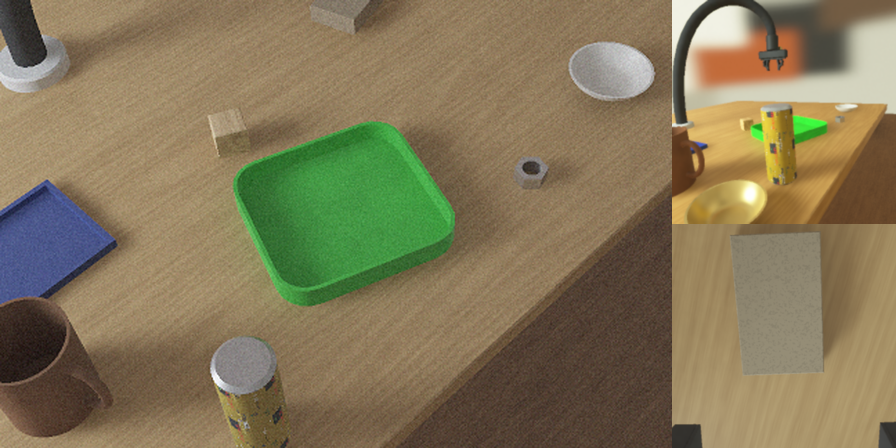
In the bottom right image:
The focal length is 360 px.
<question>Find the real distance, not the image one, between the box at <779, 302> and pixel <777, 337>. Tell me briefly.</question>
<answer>About 28 mm apart.</answer>
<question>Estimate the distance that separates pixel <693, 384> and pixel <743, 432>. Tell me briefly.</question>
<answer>Approximately 63 mm.</answer>
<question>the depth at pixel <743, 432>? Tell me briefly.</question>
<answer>336 mm or so.</answer>
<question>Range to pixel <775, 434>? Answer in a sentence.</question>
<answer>I'd estimate 335 mm.</answer>
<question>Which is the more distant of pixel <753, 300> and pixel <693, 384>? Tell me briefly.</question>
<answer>Probably pixel <693, 384>.</answer>
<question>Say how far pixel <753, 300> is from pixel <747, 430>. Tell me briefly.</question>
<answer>128 mm</answer>
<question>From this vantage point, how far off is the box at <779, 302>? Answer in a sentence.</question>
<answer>The camera is 277 mm from the box at <779, 302>.</answer>
